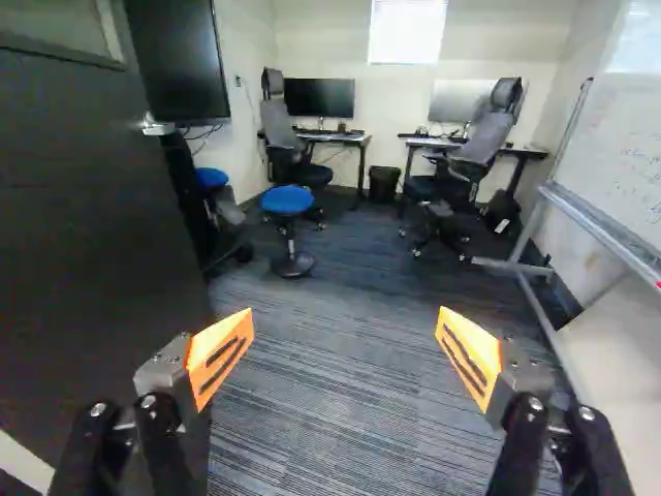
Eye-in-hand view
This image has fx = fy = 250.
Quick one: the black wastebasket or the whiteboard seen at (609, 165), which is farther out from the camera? the black wastebasket
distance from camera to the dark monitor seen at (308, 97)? 2.72m
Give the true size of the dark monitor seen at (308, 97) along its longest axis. 0.79m
